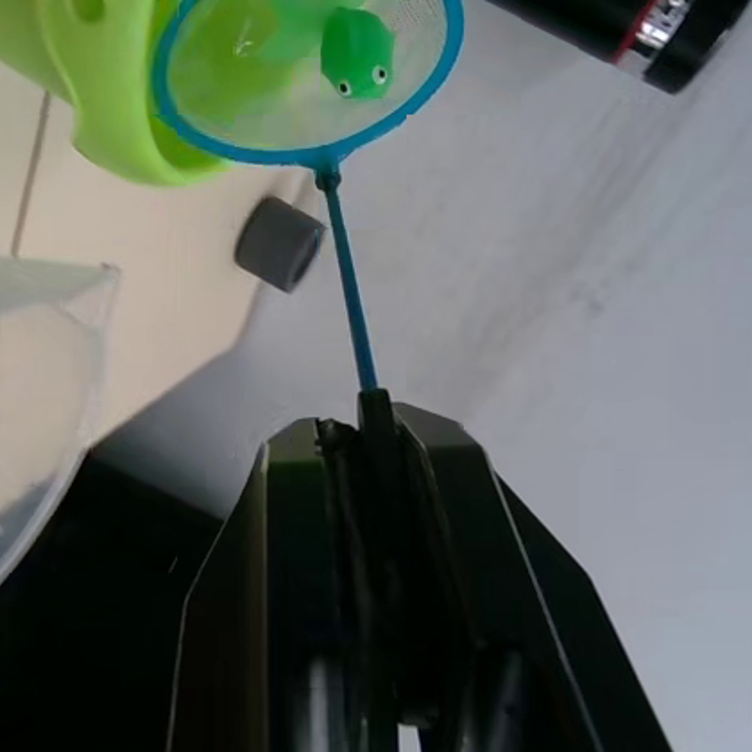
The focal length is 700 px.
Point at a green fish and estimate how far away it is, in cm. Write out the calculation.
Location: (350, 47)
Edge pixels: (321, 54), (393, 54)
Size in the image = 393 - 321 = 72 px
Real size ≈ 1.6 cm
Distance = focal length · real size / size in the image = 700 · 1.6 / 72 = 15.6 cm
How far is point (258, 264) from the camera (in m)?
0.522
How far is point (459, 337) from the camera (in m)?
0.608
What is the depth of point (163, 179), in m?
0.174
